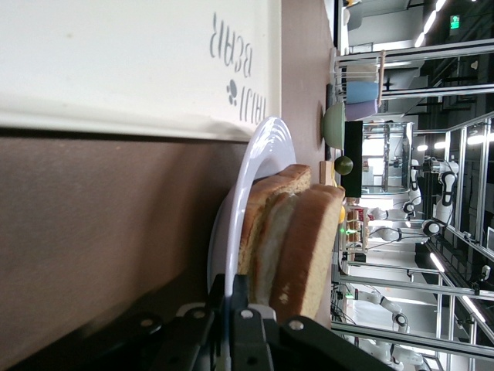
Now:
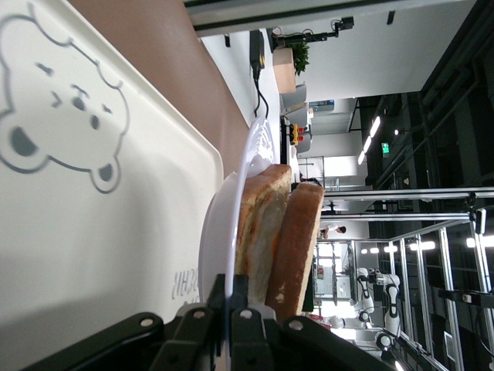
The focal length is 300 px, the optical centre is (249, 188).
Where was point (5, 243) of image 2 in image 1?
out of view
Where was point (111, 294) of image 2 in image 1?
out of view
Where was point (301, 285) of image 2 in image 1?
moved
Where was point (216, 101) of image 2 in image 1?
out of view
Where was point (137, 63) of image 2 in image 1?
out of view
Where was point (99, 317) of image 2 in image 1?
out of view
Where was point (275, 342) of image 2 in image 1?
on the gripper
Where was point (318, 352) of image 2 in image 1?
on the gripper
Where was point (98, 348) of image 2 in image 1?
on the gripper
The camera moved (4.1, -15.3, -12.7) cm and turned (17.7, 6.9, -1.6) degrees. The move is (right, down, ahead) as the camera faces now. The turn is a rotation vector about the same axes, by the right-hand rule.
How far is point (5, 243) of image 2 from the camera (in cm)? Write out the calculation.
Match in image 1: out of view, so can't triangulate
Depth by eye ≈ 15.6 cm
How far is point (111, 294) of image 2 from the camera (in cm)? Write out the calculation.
Match in image 1: out of view, so can't triangulate
Depth by eye ≈ 23.5 cm
